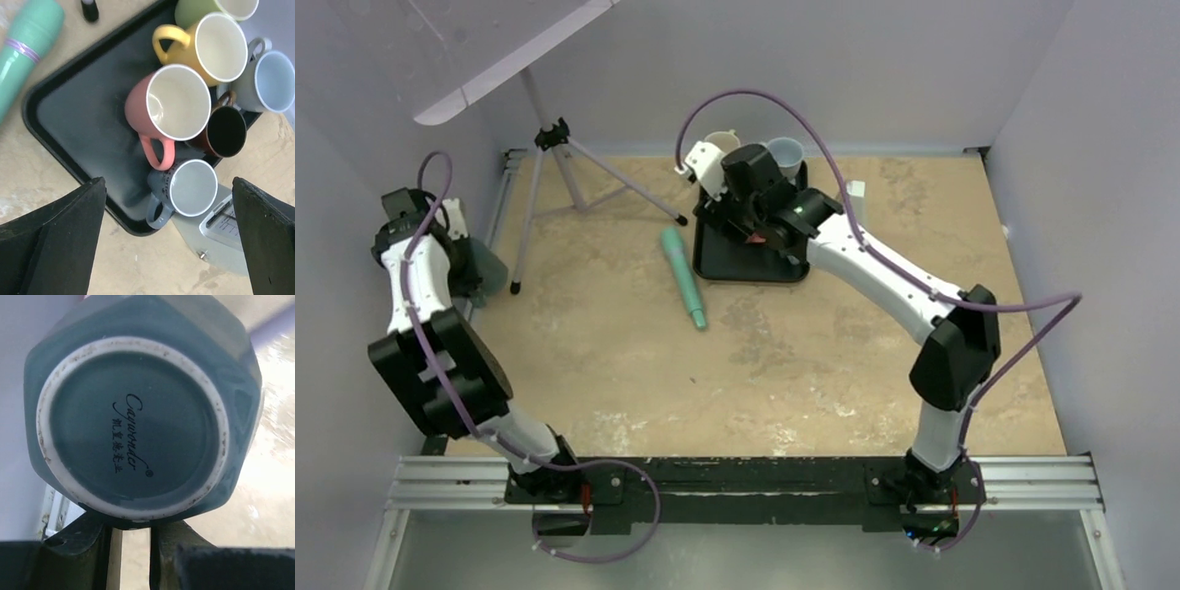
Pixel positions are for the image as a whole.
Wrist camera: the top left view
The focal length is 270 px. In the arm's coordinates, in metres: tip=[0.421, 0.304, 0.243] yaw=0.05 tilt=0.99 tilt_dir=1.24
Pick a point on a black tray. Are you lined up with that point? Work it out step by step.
Black tray: pixel (71, 116)
Where the gripper would land, going straight down: (83, 183)
Error right in the image ≈ -0.018 m
Error up in the image ≈ 0.083 m
Image right, in the arm's axes = (cos(yaw), sin(yaw)) = (cos(0.05), sin(0.05)) = (0.999, 0.050)
Image up, in the arm's axes = (-sin(yaw), cos(yaw)) = (-0.050, 0.999)
Move = error right × image right + error up × image up = -0.018 × (0.999, 0.050) + 0.083 × (-0.050, 0.999) = (-0.022, 0.082) m
Target = tip + move = (0.421, 0.304) + (-0.022, 0.082) = (0.399, 0.386) m
Length of the move = √((-0.022)² + 0.082²) = 0.085 m
Lined up (within 0.02 m)? 0.085 ≥ 0.02, so no
